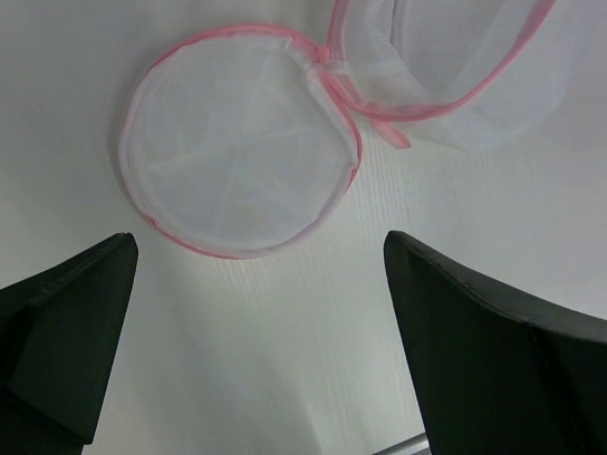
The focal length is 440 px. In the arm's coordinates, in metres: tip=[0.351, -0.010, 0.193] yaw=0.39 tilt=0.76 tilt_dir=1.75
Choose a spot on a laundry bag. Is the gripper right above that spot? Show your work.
Laundry bag: at (464, 19)
Going straight down, the gripper lands at: (215, 184)
Gap right in the picture ≈ 0.195 m
Gap up in the picture ≈ 0.123 m
Picture right, in the arm's axes = (cos(yaw), sin(yaw)) = (cos(0.39), sin(0.39)) = (0.925, 0.380)
Picture up, in the arm's axes = (-sin(yaw), cos(yaw)) = (-0.380, 0.925)
Move = gap right × picture right + gap up × picture up = 0.195 × (0.925, 0.380) + 0.123 × (-0.380, 0.925) = (0.134, 0.188) m
New position = tip + move = (0.351, -0.010) + (0.134, 0.188) = (0.485, 0.178) m
Length of the move = √(0.134² + 0.188²) = 0.231 m
Lined up (within 0.02 m)? 0.231 ≥ 0.02, so no
